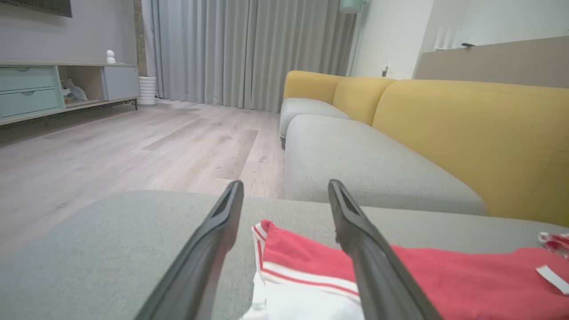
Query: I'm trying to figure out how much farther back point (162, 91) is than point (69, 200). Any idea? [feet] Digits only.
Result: 8.3
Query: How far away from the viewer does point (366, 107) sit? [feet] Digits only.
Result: 5.4
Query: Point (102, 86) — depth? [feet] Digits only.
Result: 6.4
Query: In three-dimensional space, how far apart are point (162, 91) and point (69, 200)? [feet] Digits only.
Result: 10.0
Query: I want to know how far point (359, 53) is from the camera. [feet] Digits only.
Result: 9.4
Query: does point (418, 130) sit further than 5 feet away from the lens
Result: no
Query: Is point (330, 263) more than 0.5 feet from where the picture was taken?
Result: yes
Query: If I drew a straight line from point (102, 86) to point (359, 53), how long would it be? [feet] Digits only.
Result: 9.7
